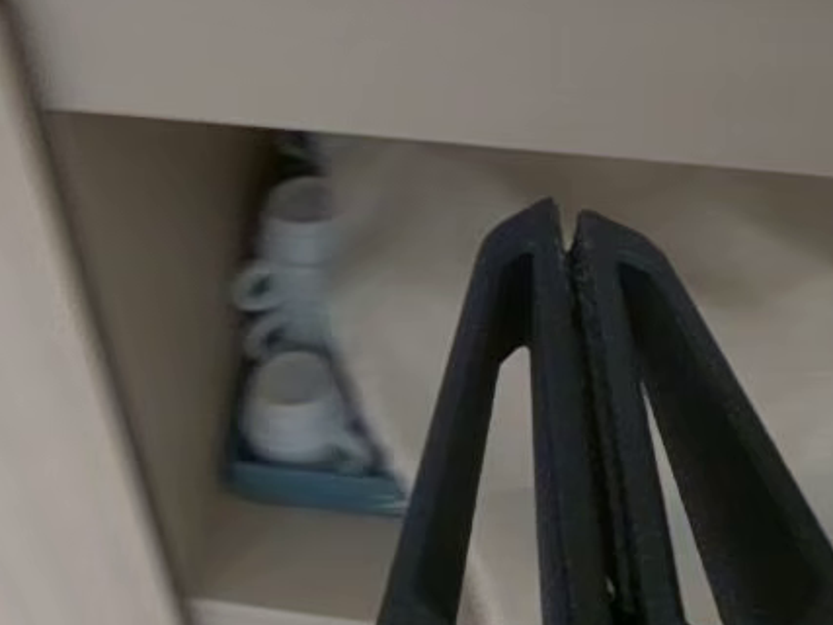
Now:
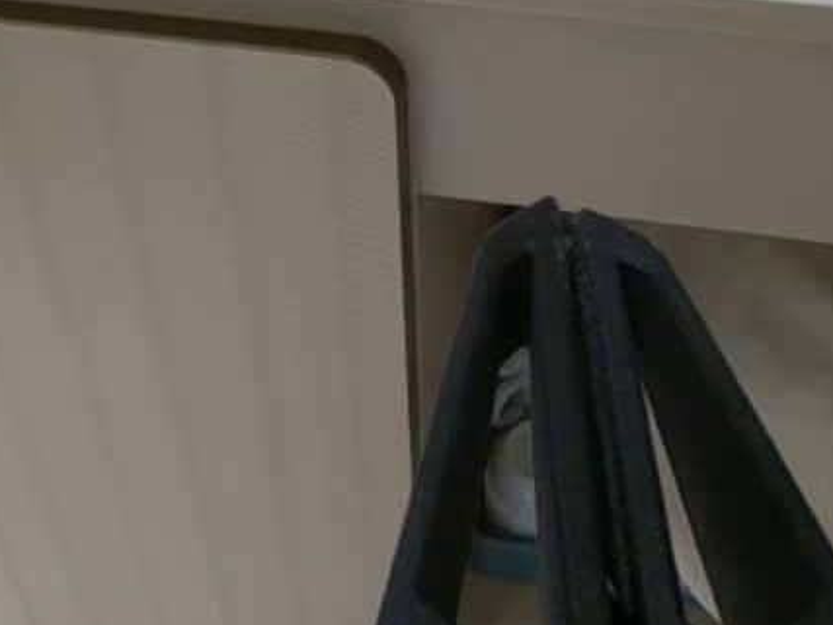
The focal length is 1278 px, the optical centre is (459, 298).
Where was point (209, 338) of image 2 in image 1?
out of view
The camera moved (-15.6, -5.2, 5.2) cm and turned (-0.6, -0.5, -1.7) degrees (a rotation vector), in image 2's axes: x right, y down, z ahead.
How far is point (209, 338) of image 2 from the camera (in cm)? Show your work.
Same point in image 1: out of view, so can't triangulate
Depth: about 56.5 cm
